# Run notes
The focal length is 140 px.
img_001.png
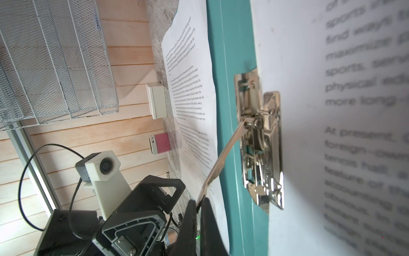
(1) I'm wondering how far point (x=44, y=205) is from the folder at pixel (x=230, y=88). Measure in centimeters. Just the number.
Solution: 73.3
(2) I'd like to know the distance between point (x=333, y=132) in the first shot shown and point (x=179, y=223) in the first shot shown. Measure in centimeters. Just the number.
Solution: 53.9
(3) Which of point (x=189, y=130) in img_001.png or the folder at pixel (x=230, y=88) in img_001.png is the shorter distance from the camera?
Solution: folder at pixel (x=230, y=88) in img_001.png
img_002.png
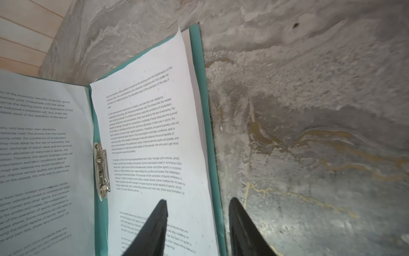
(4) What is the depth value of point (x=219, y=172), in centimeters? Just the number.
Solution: 15.2
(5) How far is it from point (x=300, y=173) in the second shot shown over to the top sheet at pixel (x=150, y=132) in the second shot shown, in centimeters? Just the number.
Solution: 17.1
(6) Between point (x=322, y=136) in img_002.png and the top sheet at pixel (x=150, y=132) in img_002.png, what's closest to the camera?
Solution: point (x=322, y=136) in img_002.png
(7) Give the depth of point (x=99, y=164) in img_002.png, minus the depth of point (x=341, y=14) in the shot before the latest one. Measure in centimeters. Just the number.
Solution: 21.1
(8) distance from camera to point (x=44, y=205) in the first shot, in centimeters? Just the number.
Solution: 49.8
